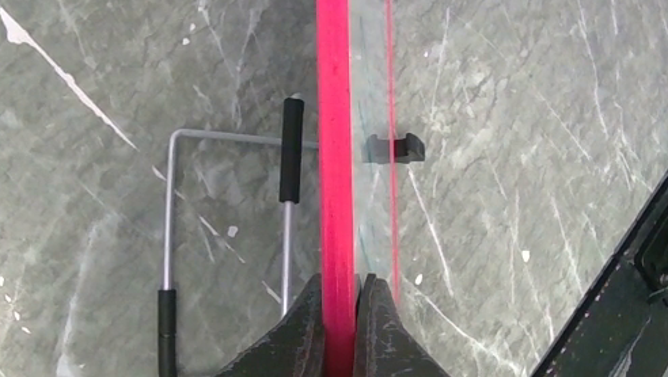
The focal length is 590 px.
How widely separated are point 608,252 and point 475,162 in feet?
0.551

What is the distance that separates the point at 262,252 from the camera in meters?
0.382

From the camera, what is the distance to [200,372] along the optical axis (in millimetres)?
357

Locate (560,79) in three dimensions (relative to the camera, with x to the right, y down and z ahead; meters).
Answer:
(0.200, -0.097, 0.510)

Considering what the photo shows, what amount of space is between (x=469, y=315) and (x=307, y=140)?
0.602 feet

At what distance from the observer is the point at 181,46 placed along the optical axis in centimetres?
37.5

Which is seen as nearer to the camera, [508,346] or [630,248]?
[508,346]

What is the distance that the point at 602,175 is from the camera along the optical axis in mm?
521

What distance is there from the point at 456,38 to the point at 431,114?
70mm

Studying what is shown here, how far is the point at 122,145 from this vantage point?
1.163 feet

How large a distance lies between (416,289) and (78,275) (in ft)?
0.733

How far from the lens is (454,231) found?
44.5 cm

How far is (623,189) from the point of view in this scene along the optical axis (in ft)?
1.744

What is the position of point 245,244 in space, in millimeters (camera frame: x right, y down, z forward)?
(-56, 36, 377)

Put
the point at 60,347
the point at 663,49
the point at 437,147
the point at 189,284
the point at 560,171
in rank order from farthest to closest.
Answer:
the point at 663,49 → the point at 560,171 → the point at 437,147 → the point at 189,284 → the point at 60,347

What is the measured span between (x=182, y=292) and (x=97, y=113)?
0.115 meters

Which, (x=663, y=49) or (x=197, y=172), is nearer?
(x=197, y=172)

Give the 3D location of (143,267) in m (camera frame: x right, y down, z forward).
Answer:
(-0.111, 0.047, 0.351)

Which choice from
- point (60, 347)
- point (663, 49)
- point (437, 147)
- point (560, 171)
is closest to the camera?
point (60, 347)

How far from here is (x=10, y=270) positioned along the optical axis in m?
0.324

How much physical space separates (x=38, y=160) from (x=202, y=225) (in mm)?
96

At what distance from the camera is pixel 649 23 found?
57.2cm

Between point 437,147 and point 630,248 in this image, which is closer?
point 437,147
